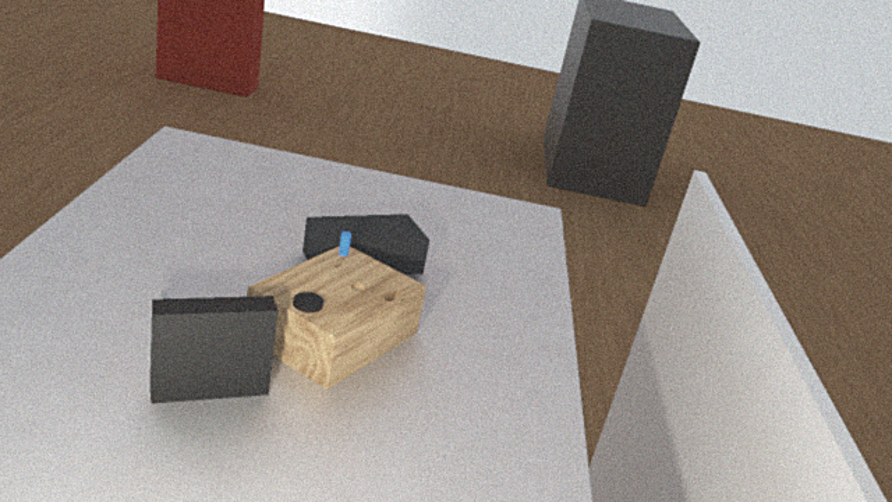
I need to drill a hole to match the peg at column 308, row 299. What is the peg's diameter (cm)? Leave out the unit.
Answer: 3.3
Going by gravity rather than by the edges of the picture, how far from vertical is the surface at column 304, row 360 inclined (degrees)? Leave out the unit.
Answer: 0
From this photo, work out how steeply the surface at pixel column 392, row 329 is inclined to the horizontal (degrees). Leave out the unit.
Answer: 90
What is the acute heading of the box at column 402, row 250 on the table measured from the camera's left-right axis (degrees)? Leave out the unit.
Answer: 25
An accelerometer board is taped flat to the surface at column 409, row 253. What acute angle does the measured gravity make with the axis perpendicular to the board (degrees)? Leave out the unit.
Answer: 90
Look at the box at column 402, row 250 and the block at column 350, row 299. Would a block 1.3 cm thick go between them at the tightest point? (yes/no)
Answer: Yes
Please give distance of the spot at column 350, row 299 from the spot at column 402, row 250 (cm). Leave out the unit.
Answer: 20.3
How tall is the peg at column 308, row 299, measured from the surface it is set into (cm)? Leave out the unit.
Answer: 0.6
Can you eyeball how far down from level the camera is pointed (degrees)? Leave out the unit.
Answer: 27
